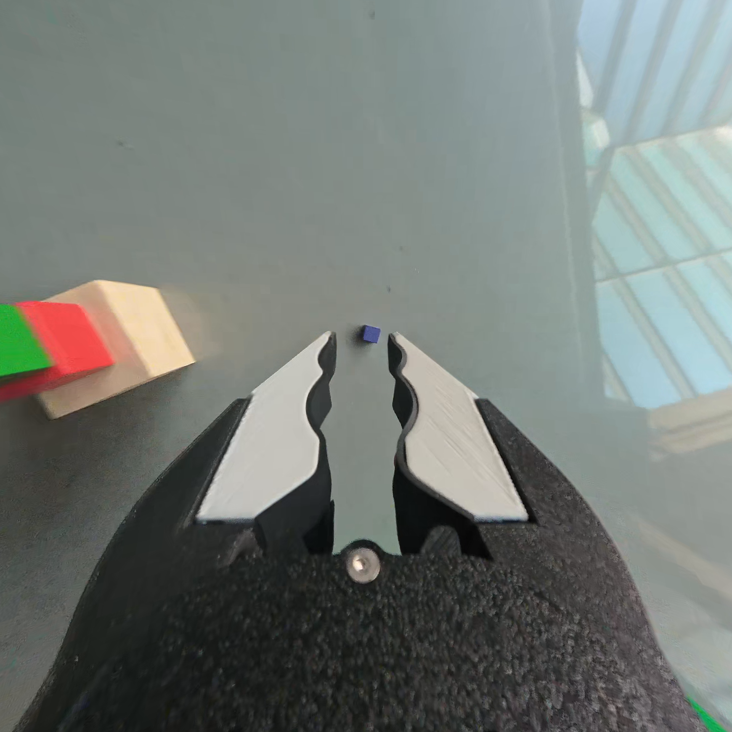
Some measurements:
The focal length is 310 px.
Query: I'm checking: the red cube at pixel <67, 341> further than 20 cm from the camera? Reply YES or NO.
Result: NO
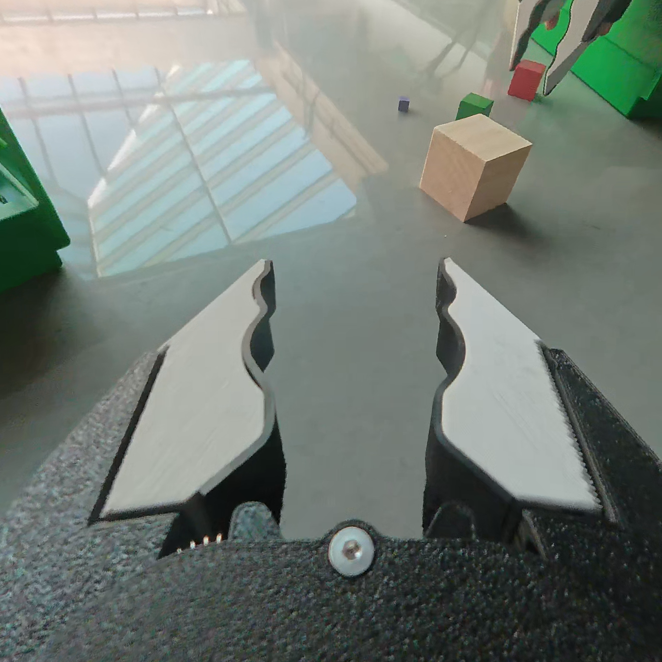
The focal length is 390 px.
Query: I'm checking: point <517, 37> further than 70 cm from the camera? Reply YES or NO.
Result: NO
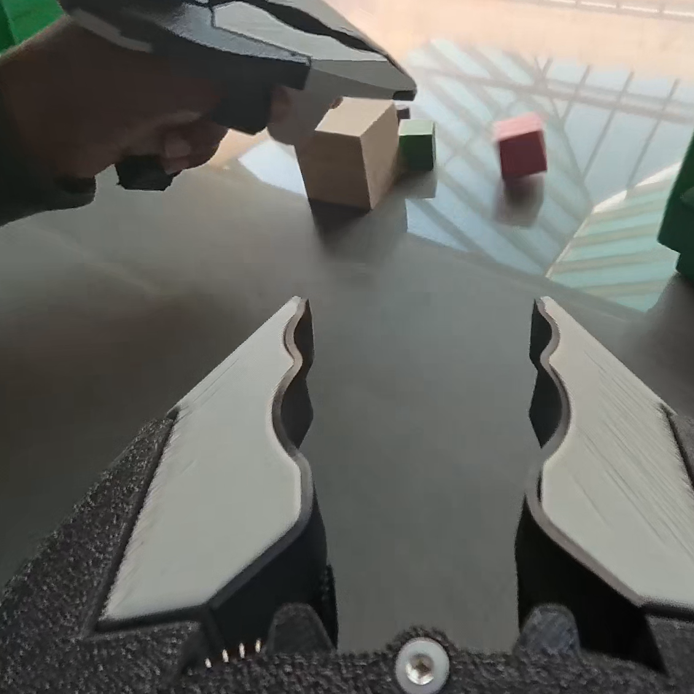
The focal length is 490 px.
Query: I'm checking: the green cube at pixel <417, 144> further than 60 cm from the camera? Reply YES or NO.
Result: NO
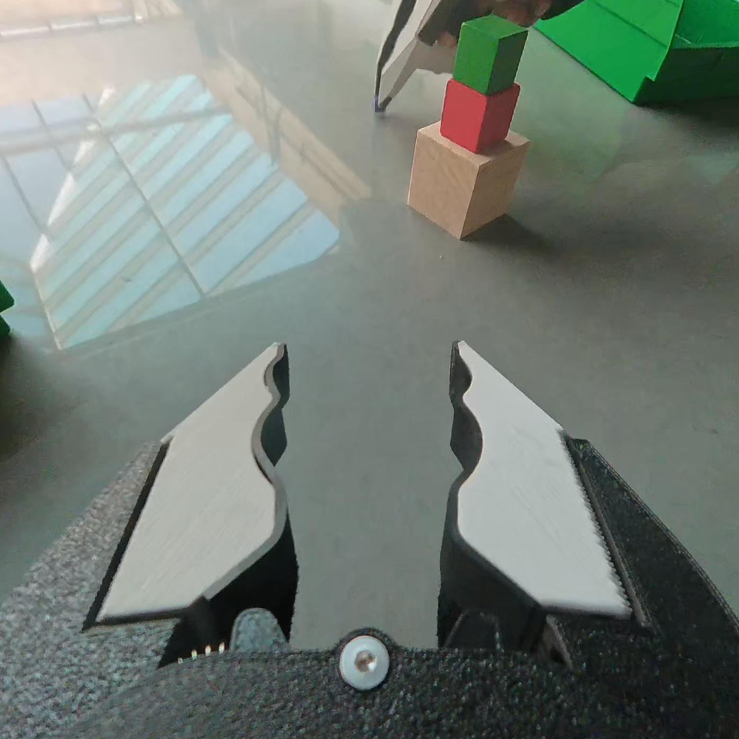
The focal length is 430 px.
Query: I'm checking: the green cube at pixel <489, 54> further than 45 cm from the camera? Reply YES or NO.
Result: NO
